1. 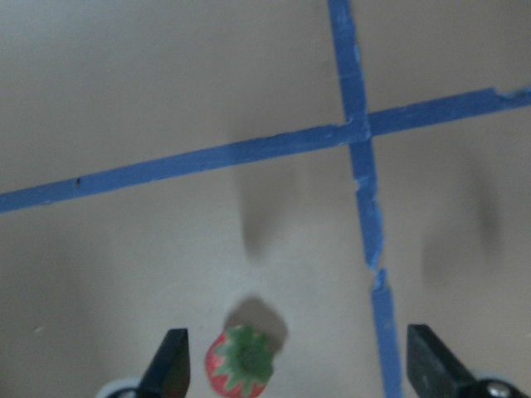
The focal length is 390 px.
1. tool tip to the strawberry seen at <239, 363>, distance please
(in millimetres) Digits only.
34
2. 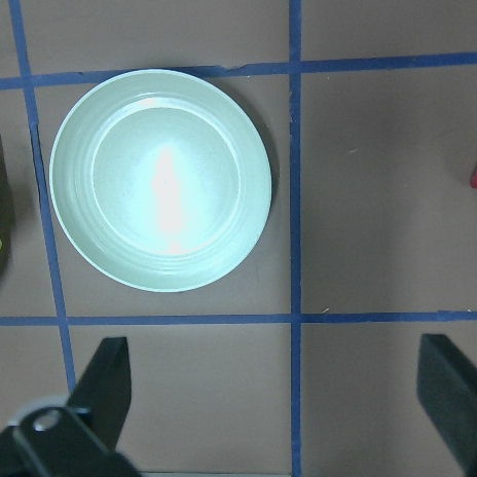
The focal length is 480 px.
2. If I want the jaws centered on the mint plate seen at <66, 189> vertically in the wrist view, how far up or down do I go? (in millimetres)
16 up
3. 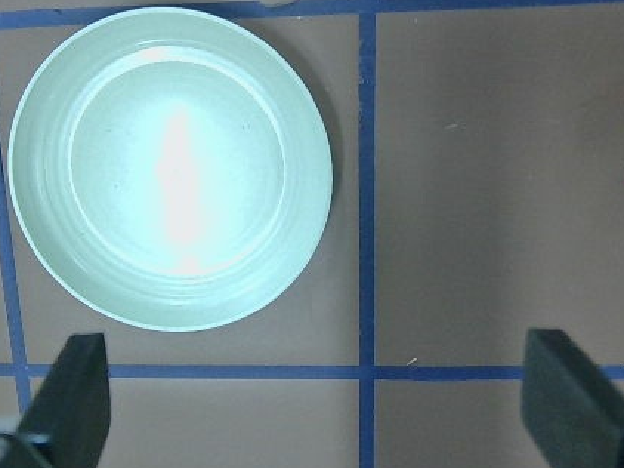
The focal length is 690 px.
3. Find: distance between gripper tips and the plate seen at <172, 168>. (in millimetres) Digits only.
286
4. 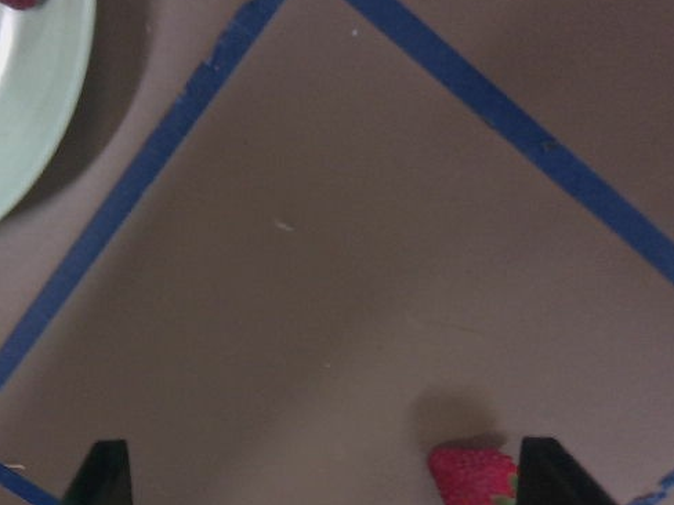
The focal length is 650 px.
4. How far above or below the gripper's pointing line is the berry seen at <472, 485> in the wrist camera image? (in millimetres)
44 down
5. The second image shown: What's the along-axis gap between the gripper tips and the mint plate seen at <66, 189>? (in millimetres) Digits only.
281
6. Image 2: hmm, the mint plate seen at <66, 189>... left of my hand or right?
left
